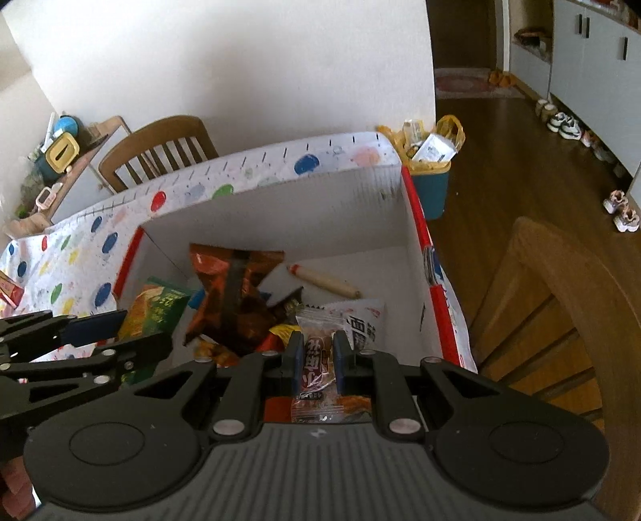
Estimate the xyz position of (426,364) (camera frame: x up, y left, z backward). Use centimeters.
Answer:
(-2.9, -3.3, -8.4)

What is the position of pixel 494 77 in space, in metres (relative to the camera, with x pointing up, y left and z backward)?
(1.575, -1.470, -1.785)

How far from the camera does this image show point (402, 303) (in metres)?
0.268

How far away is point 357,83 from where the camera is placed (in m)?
0.926

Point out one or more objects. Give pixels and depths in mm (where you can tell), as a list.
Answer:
- small clear-wrapped brown snack (317, 363)
- wooden chair (160, 148): 800 mm
- yellow bag (431, 168): 994 mm
- green packet (154, 309): 173 mm

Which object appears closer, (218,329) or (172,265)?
(218,329)

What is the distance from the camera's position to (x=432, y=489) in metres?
0.037

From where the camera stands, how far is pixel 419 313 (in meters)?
0.250

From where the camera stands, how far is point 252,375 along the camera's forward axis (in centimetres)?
7.8

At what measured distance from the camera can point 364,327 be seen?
0.229 meters

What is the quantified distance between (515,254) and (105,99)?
1.441m

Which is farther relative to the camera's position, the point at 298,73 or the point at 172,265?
the point at 298,73

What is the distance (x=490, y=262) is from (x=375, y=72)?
838 mm

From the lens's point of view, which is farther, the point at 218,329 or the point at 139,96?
the point at 139,96

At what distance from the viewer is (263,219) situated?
0.908 feet

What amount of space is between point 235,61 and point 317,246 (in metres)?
0.930

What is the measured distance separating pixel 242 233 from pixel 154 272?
11.0 cm

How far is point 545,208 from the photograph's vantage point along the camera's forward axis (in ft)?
3.647
